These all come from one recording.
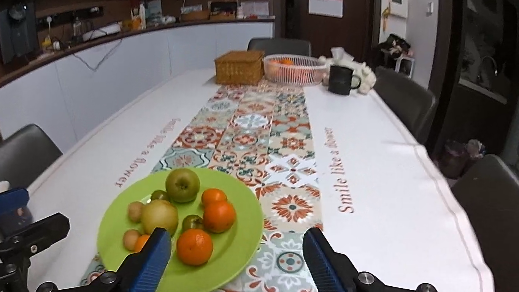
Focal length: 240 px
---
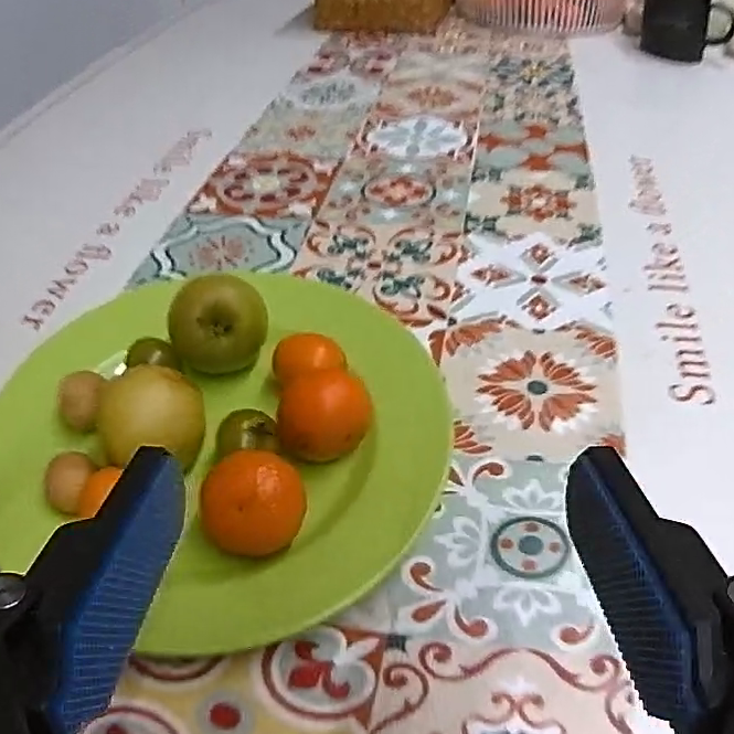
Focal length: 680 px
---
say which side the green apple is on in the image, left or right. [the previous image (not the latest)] left
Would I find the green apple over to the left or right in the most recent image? left
